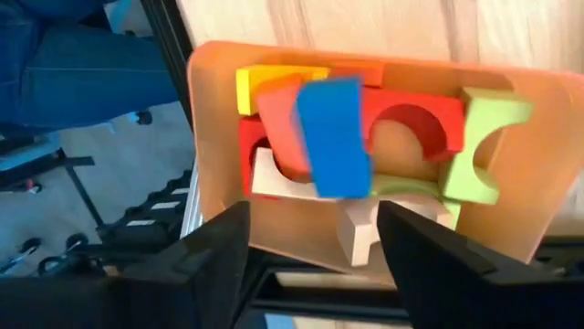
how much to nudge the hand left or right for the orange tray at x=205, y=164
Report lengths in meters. left: 0.07
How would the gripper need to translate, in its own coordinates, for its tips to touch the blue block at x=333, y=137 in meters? right: 0.01; up: 0.01; forward: 0.06
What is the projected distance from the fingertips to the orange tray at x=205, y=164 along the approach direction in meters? 0.09
